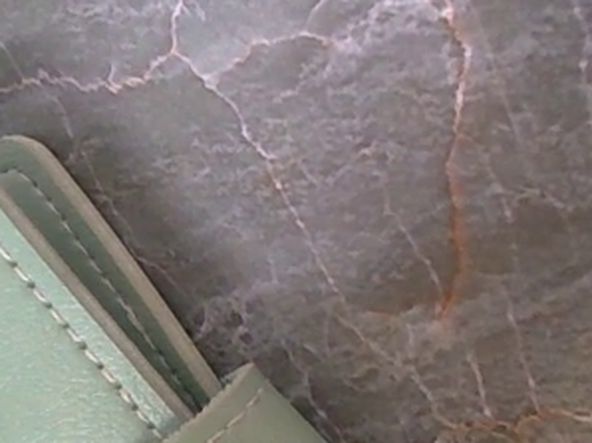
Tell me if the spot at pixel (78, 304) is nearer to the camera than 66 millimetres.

no

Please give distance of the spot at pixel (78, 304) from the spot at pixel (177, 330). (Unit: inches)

Estimated: 0.5 inches.

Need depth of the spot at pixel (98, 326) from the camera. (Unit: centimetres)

It's roughly 8.8 centimetres from the lens.

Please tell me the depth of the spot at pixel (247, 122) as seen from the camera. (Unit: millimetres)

Estimated at 91 millimetres.

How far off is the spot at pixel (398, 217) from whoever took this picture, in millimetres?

Maybe 87 millimetres.

